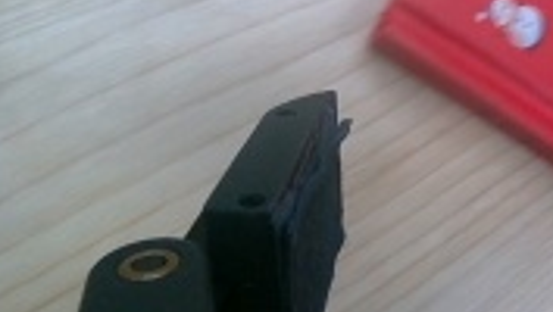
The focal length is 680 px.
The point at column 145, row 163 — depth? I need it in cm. 13.5
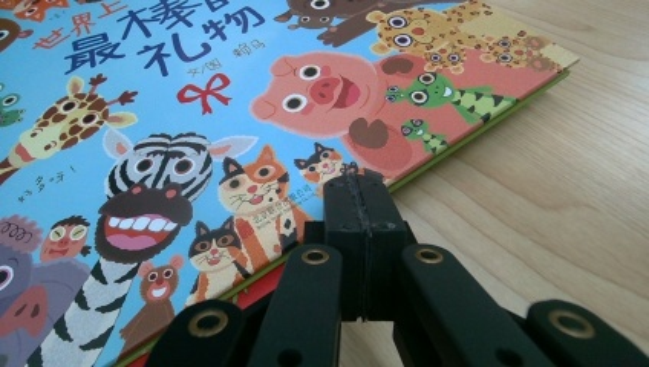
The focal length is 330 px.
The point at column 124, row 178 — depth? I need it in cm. 10.5
